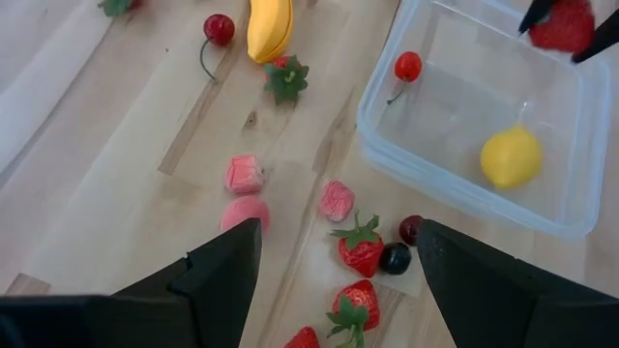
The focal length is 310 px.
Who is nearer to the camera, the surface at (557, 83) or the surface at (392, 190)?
The surface at (392, 190).
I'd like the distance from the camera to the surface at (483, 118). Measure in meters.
0.294m.
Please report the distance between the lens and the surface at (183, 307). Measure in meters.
0.055m.
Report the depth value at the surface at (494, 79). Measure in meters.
0.311m.
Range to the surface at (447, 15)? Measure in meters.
0.329m.
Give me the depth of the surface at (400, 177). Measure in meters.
0.264m.
